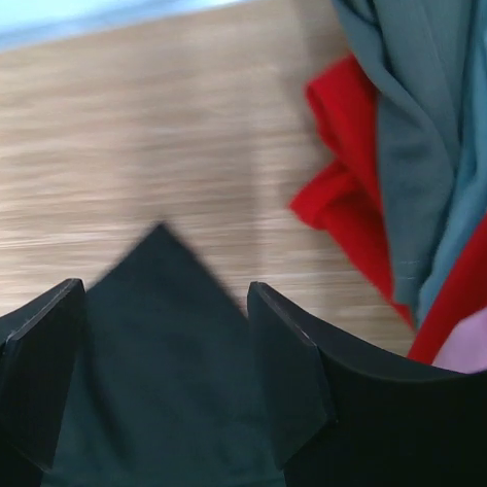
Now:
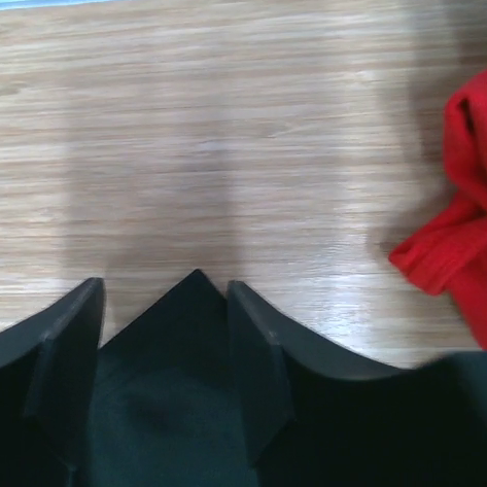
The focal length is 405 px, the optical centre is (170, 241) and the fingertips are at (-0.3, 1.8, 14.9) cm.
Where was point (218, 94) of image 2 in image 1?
[167, 92]
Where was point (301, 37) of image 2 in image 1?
[220, 46]
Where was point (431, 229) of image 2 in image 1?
[315, 182]
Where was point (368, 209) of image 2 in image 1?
[277, 169]
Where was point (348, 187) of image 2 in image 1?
[263, 154]
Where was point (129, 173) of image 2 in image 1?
[108, 155]
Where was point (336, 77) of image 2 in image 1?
[247, 74]
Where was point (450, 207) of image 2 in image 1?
[329, 165]
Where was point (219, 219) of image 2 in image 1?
[173, 184]
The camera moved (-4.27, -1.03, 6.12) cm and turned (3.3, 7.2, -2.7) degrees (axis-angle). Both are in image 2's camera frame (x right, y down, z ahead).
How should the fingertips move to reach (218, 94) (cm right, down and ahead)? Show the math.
In image 1: (167, 92)
Lens distortion: small
Without the rotation = (167, 92) rotated by (-3.3, -7.2, 2.7) degrees = (123, 116)
Parallax in x = 123 - 218 = -95 px
Pixels from centre = 123 - 170 = -47 px
Depth = (focal length * move right - pixels from centre * move ahead) / parallax = (405 * (-4.27) - (-47) * 6.12) / (-95) = (-1729.35 - (-287.64)) / (-95) = -1441.71 / (-95) = 15.2 cm
Right of the camera = (x - centre x) * depth / focal length = (218 - 170) * 15.2 / 405 = 1.8 cm
Down from the camera = (y - centre y) * depth / focal length = (94 - 241) * 15.2 / 405 = -5.5 cm
From the fingertips = (right, down, depth) - fingertips = (1.8, -5.5, 15.2) - (-0.3, 1.8, 14.9) = (2.1, -7.3, 0.3) cm
Between the fingers? no
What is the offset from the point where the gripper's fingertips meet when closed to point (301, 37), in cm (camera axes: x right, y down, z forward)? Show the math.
In image 1: (220, 46)
Lens distortion: small
Without the rotation = (220, 46) rotated by (-3.3, -7.2, 2.7) degrees = (177, 77)
Parallax in x = 177 - 301 = -124 px
Pixels from centre = 177 - 170 = 7 px
Depth = (focal length * move right - pixels from centre * move ahead) / parallax = (405 * (-4.27) - 7 * 6.12) / (-124) = (-1729.35 - 42.84) / (-124) = -1772.19 / (-124) = 14.3 cm
Right of the camera = (x - centre x) * depth / focal length = (301 - 170) * 14.3 / 405 = 4.6 cm
Down from the camera = (y - centre y) * depth / focal length = (37 - 241) * 14.3 / 405 = -7.2 cm
From the fingertips = (right, down, depth) - fingertips = (4.6, -7.2, 14.3) - (-0.3, 1.8, 14.9) = (4.9, -9.0, -0.6) cm
Between the fingers? no
